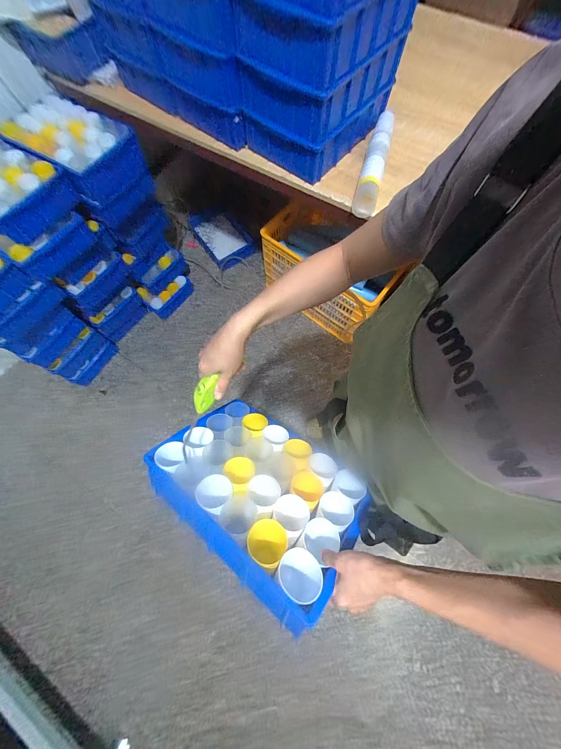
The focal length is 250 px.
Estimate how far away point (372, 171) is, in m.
0.73
